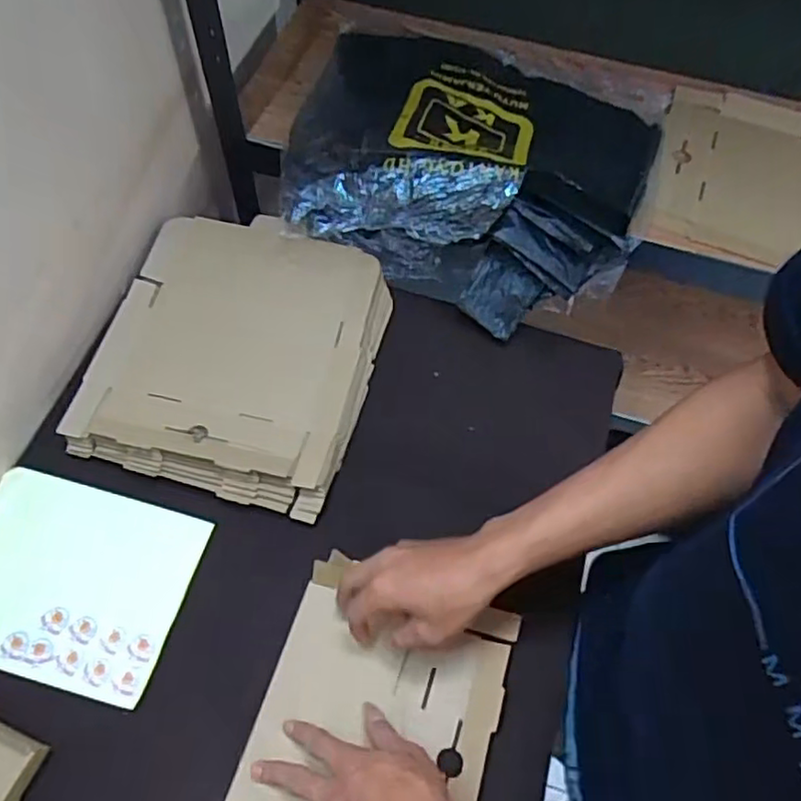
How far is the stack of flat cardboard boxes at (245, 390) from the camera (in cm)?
66.4
